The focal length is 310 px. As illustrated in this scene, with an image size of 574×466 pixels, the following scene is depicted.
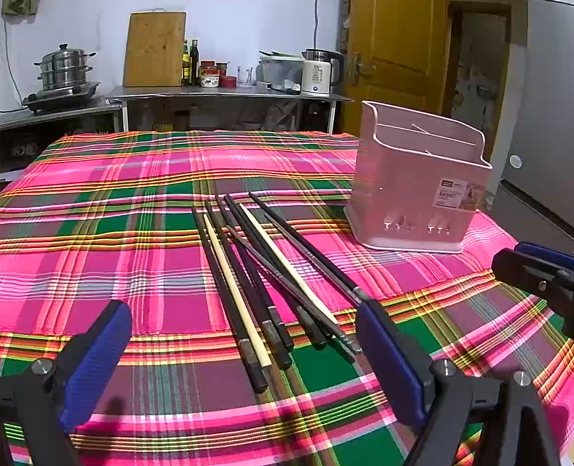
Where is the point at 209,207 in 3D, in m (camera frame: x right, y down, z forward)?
(-0.089, -0.029, 0.344)

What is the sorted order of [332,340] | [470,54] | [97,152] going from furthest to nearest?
[470,54] > [97,152] > [332,340]

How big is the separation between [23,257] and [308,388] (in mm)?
282

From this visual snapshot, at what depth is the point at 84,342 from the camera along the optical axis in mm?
72

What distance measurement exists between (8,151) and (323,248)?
60.86 inches

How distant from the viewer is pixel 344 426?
0.498 ft

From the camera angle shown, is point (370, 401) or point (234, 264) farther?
point (234, 264)

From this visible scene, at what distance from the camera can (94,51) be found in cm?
117.3

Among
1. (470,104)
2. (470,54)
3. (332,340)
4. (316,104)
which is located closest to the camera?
(332,340)

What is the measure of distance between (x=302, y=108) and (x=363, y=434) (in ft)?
5.81

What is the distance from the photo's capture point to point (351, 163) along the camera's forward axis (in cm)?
55.5

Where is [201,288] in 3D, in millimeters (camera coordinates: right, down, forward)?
(-68, 45, 235)

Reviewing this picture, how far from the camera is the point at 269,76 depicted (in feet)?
5.04

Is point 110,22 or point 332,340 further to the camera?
point 110,22

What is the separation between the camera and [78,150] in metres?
0.48

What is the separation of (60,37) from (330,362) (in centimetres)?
185.7

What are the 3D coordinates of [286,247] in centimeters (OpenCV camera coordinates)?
(0.0, 1.5, 29.9)

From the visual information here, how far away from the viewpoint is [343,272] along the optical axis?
0.26 meters

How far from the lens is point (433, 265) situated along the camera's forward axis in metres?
0.30

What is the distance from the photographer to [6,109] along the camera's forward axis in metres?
0.96

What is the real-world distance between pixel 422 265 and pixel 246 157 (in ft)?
1.08

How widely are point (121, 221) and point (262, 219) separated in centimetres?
15.7
